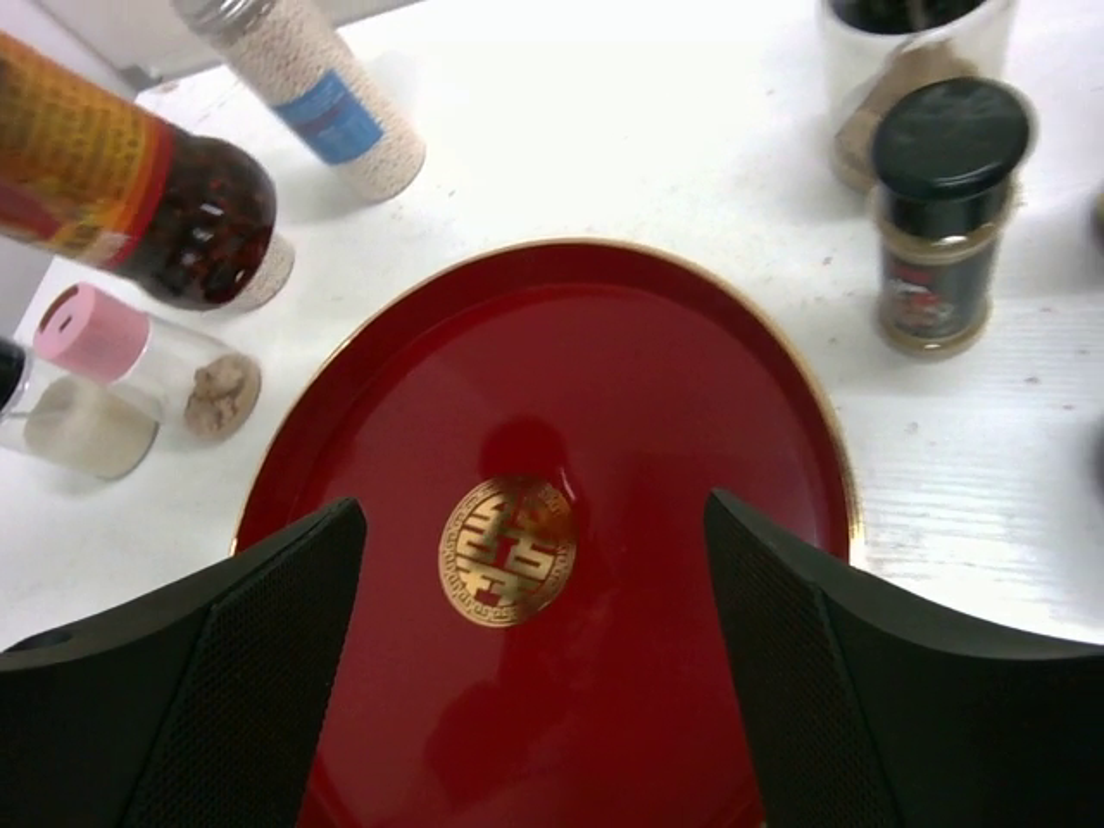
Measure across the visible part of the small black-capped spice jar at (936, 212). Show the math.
True span: about 3.8 cm
Edges: (874, 197), (1001, 228)
Apparent span = sqrt((1001 - 874)^2 + (228 - 197)^2) = 131 px
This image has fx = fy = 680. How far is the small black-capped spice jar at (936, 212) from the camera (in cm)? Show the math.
Distance from the camera = focal length * true span / apparent span = 680 * 3.8 / 131 = 19.7 cm
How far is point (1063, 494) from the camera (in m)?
0.231
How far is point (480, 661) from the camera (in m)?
0.296
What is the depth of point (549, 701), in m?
0.276
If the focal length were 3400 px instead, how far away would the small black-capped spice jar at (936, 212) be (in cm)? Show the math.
Distance from the camera = focal length * true span / apparent span = 3400 * 3.8 / 131 = 98.6 cm
